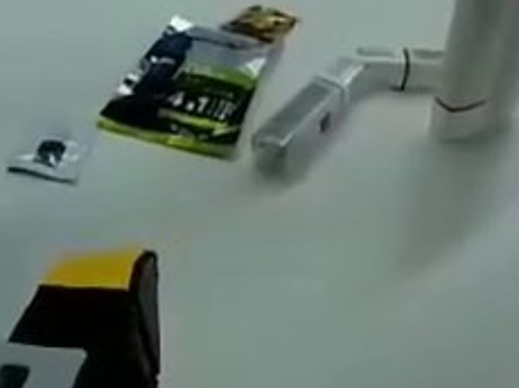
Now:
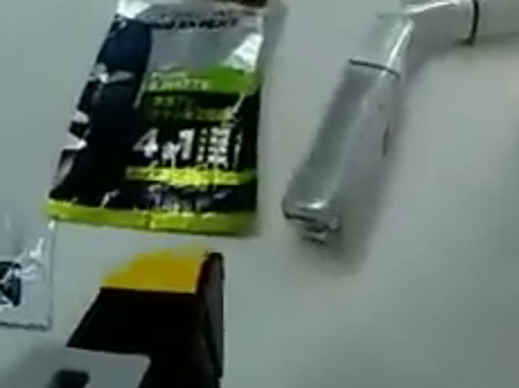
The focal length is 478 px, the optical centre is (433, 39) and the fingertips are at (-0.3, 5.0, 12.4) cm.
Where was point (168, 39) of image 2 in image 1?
[203, 47]
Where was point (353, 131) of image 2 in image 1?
[309, 116]
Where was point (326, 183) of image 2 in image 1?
[281, 131]
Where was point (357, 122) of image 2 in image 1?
[312, 112]
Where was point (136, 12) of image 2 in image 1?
[183, 27]
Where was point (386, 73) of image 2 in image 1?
[338, 89]
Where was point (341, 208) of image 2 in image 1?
[287, 145]
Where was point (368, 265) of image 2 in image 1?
[302, 188]
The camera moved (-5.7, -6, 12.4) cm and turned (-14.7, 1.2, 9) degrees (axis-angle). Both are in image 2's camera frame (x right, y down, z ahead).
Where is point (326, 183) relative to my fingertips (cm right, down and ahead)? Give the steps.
Match in image 1: (281, 131)
Lens distortion: small
Corrected for the turn = (281, 131) rotated by (14.7, -1.2, -9) degrees = (280, 31)
Disparity in y = 31 - 183 = -152 px
Pixels from centre = 31 - 39 = -8 px
Depth = (focal length * move down - pixels from centre * move ahead) / disparity = (478 * (-6) - (-8) * 12.4) / (-152) = (-2868 - (-99.2)) / (-152) = -2768.8 / (-152) = 18.2 cm
Right of the camera: about -4.3 cm
Down from the camera: about 5.8 cm
From the fingertips = (right, down, depth) - fingertips = (-4.3, 5.8, 18.2) - (-0.3, 5.0, 12.4) = (-4.0, 0.8, 5.8) cm
If I closed now, would that point be between the fingertips? no
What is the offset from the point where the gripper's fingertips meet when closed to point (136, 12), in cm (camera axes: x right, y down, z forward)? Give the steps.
Match in image 1: (183, 27)
Lens distortion: too large to triangulate
Depth by eye: about 27.2 cm
Right of the camera: about -19.6 cm
Down from the camera: about -1.8 cm
From the fingertips = (right, down, depth) - fingertips = (-19.6, -1.8, 27.2) - (-0.3, 5.0, 12.4) = (-19.3, -6.8, 14.8) cm
If I closed now, would that point be between the fingertips? no
